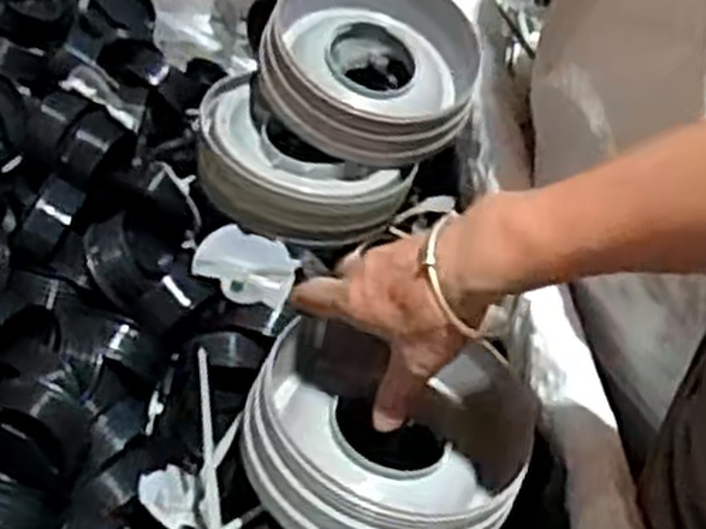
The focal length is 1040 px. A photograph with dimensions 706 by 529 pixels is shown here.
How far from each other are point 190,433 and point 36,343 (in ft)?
0.359

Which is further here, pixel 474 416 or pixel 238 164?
pixel 238 164

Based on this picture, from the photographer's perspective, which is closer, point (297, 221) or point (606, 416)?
point (606, 416)

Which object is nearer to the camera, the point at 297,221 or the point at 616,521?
the point at 616,521

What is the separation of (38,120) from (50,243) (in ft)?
0.355

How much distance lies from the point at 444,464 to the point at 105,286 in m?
0.262

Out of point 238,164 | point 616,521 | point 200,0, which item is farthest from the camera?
point 200,0

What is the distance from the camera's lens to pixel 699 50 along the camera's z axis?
0.572m

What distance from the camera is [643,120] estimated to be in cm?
59.6

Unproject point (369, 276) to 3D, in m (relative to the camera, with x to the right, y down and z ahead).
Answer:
(0.009, 0.006, 0.546)

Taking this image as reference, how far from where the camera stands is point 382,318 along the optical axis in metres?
0.529

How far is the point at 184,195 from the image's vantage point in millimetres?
755

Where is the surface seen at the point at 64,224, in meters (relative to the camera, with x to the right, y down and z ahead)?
(-0.194, -0.027, 0.716)

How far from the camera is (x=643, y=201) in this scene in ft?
1.402

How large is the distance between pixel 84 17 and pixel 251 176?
32.0 centimetres

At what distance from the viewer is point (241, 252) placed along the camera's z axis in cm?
68.7

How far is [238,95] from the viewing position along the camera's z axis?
2.621 ft

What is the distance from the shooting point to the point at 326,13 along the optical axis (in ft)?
2.693

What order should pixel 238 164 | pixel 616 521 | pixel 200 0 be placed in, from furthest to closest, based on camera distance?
pixel 200 0
pixel 238 164
pixel 616 521

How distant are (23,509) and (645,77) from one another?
1.382 feet

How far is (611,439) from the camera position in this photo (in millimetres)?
606

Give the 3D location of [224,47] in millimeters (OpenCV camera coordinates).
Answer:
(-126, -215, 1036)

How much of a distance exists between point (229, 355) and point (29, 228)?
0.533ft
